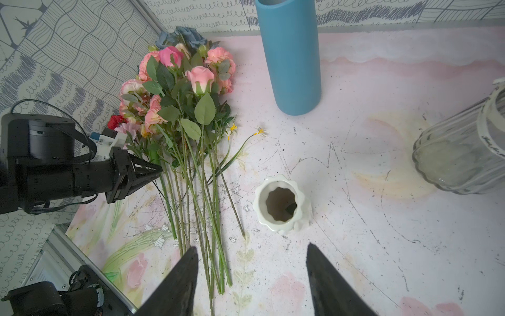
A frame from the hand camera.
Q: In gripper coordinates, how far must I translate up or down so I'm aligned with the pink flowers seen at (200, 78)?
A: up by 55 millimeters
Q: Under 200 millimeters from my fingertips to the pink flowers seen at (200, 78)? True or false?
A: false
